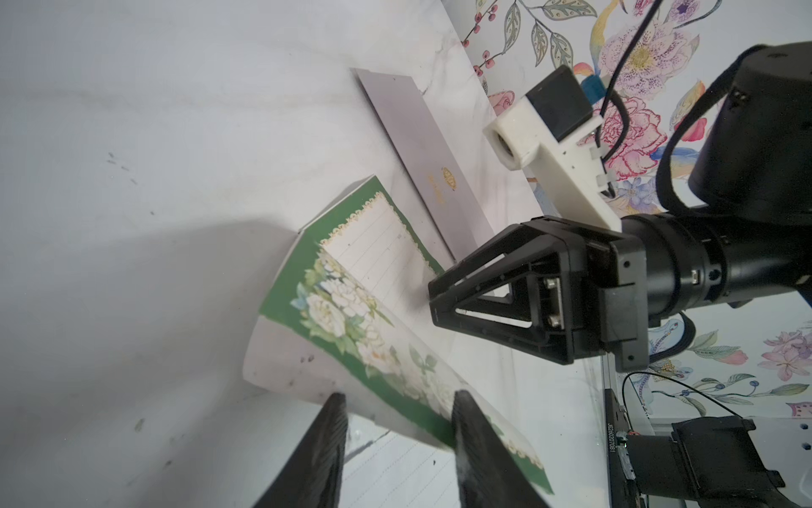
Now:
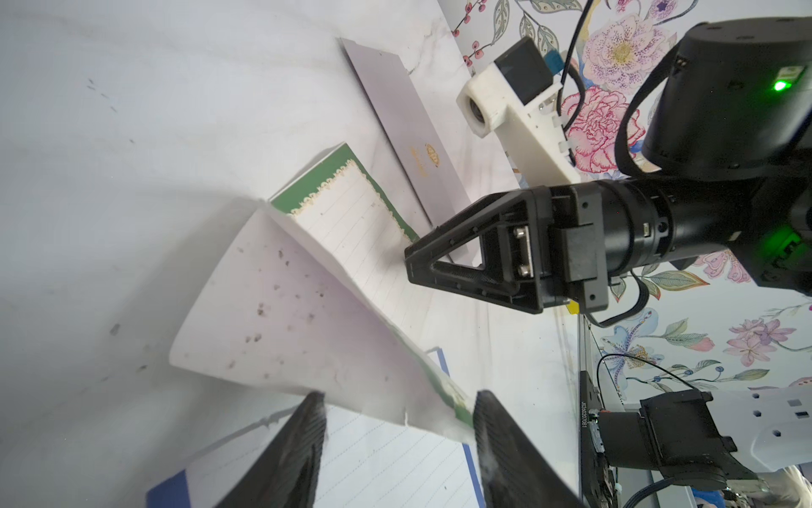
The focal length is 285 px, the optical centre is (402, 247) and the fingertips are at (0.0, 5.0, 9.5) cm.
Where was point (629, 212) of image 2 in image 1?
[674, 253]
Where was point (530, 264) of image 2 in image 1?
[560, 315]
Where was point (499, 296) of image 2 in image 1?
[526, 344]
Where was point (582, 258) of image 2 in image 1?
[621, 318]
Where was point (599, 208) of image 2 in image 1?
[642, 266]
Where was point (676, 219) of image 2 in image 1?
[730, 260]
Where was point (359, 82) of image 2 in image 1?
[374, 112]
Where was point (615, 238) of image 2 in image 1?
[658, 280]
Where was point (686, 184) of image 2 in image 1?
[743, 224]
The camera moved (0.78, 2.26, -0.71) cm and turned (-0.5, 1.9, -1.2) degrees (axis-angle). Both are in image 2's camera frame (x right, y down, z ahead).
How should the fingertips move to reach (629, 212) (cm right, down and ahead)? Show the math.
Same point in image 1: (674, 253)
Lens distortion: small
Without the rotation = (674, 253) rotated by (0.5, -1.9, 1.2) degrees = (656, 256)
Parallax in y = 256 - 212 = 44 px
Pixels from centre = 256 - 247 = 9 px
Depth = (focal length * move down - pixels from centre * move ahead) / parallax = (285 * 2.26 - 9 * (-0.71)) / 44 = (644.1 - (-6.39)) / 44 = 650.49 / 44 = 14.8 cm
Right of the camera ~ 11.9 cm
Down from the camera ~ -1.7 cm
From the fingertips = (right, down, depth) - fingertips = (11.9, -1.7, 14.8) - (0.0, 5.0, 9.5) = (11.9, -6.7, 5.3) cm
If I closed now, would that point be between the fingertips? no
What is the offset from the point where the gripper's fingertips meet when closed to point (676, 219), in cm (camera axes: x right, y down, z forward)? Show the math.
Same point in image 1: (730, 260)
Lens distortion: small
Without the rotation = (730, 260) rotated by (0.5, -1.9, 1.2) degrees = (708, 264)
Parallax in y = 264 - 219 = 45 px
Pixels from centre = 264 - 247 = 17 px
Depth = (focal length * move down - pixels from centre * move ahead) / parallax = (285 * 2.26 - 17 * (-0.71)) / 45 = (644.1 - (-12.07)) / 45 = 656.17 / 45 = 14.6 cm
Right of the camera = (x - centre x) * depth / focal length = (676 - 402) * 14.6 / 285 = 14.0 cm
Down from the camera = (y - centre y) * depth / focal length = (219 - 247) * 14.6 / 285 = -1.4 cm
From the fingertips = (right, down, depth) - fingertips = (14.0, -1.4, 14.6) - (0.0, 5.0, 9.5) = (14.0, -6.4, 5.1) cm
If I closed now, would that point be between the fingertips? no
